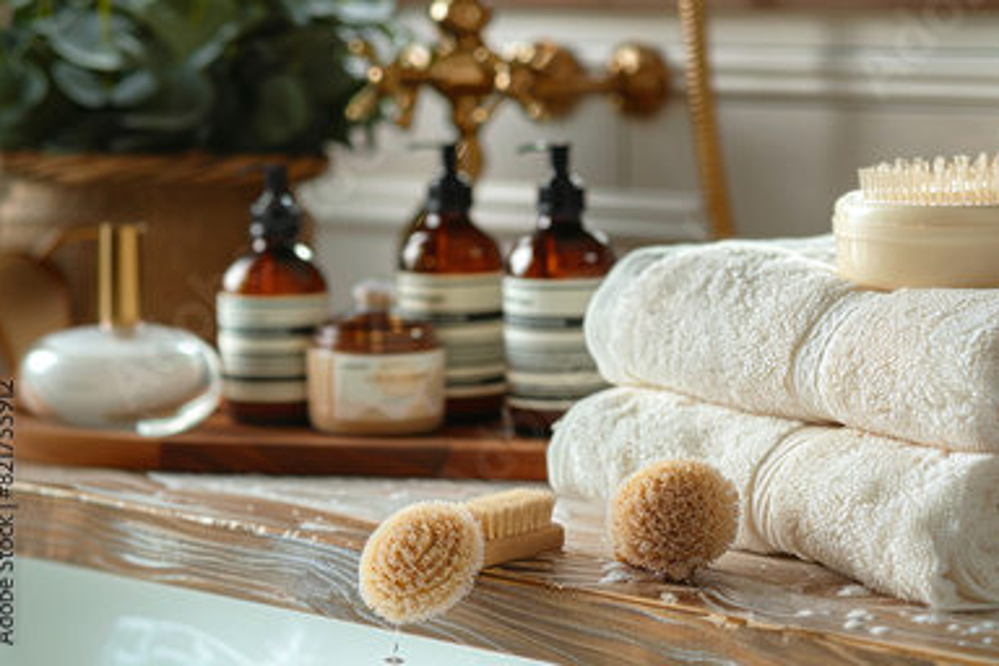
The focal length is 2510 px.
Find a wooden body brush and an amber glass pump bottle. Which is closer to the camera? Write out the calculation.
Wooden body brush: at (451, 550), depth: about 123.8 cm
Amber glass pump bottle: at (552, 303), depth: about 150.9 cm
Compare the depths: 123.8 < 150.9
Closer to the camera: wooden body brush
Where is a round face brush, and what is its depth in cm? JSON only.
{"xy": [958, 225], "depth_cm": 127.2}
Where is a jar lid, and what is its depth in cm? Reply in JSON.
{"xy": [375, 323], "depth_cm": 152.4}
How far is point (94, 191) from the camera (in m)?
1.893
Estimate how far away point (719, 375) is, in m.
1.321
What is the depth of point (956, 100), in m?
1.726
